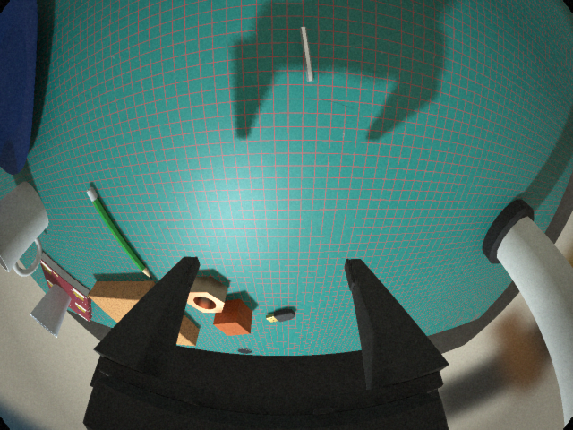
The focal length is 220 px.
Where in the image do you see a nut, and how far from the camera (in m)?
[208,290], 0.190 m

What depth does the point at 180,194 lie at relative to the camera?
15.1cm

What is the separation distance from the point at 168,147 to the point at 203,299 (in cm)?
16.2

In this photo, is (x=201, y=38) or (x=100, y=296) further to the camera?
(x=100, y=296)

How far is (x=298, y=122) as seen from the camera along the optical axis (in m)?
0.12

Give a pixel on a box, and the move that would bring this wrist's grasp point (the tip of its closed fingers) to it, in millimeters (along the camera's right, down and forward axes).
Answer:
(124, 299), offset (-183, 77, 94)

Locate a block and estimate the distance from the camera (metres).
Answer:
(234, 318), 0.205 metres

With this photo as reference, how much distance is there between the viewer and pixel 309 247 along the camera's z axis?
18.1 centimetres

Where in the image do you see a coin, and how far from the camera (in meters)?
(244, 350), 0.321 meters

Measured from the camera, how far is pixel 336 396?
44 mm

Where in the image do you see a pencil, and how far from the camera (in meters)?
[115, 230], 0.165 meters

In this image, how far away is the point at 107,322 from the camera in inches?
12.79

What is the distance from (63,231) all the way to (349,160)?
0.34 meters

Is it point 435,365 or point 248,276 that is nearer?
point 435,365

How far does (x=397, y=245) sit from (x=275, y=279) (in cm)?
12.1

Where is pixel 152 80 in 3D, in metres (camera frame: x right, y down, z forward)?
(-0.086, -0.086, 0.102)

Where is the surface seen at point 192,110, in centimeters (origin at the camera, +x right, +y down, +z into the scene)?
(-5.9, -6.5, 11.7)

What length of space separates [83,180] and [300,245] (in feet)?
0.70

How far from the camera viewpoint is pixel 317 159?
137 mm

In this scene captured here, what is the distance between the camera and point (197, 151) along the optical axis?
0.13 m

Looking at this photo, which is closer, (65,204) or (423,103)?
(423,103)

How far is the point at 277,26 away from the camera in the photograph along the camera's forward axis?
0.293ft

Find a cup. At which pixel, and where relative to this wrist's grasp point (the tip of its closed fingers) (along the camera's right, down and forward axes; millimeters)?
[61,305], offset (-408, 145, 121)
